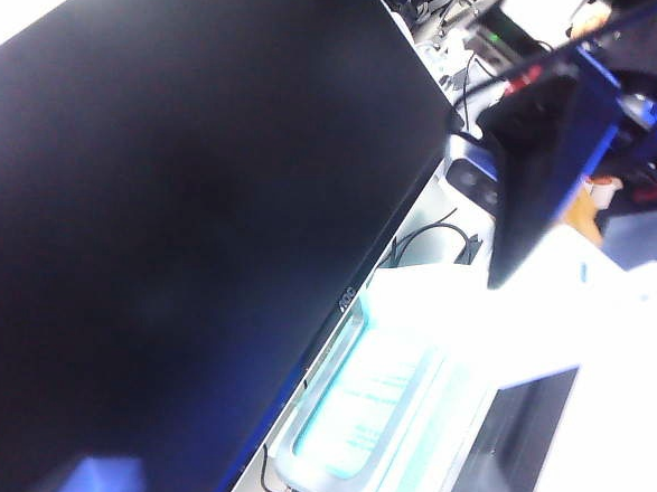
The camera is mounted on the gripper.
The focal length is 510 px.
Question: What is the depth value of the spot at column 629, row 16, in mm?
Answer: ~217 millimeters

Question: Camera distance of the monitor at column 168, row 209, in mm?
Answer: ~377 millimeters

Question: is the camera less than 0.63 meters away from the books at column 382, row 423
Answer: Yes

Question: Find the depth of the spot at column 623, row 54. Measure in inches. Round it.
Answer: ~8 inches

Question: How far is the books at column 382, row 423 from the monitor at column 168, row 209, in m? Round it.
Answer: ~0.25 meters

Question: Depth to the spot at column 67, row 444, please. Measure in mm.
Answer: ~326 millimeters

